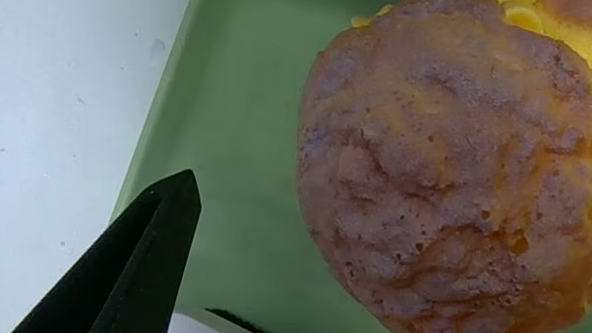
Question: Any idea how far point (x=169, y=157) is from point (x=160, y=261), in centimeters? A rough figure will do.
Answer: 8 cm

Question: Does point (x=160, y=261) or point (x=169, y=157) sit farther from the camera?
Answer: Point (x=169, y=157)

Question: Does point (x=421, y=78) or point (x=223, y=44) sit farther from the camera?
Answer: Point (x=223, y=44)

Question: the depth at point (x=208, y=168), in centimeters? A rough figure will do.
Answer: 18 cm

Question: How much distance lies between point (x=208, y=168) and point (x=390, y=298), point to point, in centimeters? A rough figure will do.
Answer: 8 cm

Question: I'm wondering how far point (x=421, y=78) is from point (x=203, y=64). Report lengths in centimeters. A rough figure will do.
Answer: 9 cm

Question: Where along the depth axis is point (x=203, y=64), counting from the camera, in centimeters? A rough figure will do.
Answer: 18 cm

